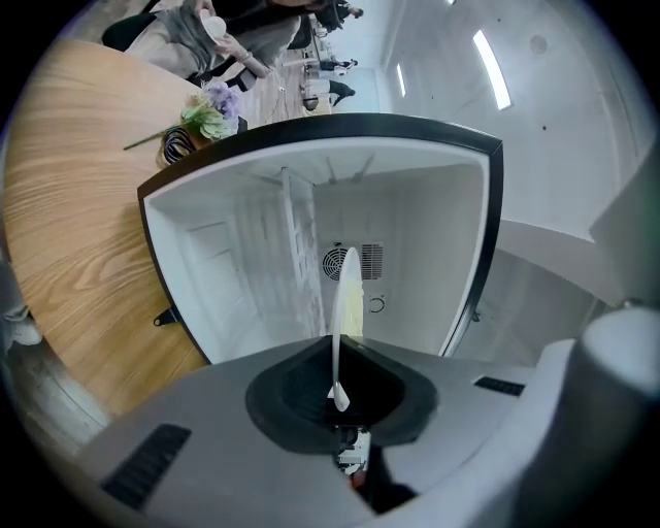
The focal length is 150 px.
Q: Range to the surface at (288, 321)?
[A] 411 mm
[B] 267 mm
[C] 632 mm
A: [A]
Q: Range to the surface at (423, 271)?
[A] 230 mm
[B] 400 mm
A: [A]
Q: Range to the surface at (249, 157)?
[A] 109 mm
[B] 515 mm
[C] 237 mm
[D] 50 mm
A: [A]
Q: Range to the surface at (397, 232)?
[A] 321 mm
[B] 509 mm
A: [A]
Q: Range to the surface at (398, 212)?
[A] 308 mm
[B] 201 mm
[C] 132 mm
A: [A]
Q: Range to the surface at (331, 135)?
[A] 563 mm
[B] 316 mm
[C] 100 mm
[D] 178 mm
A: [C]
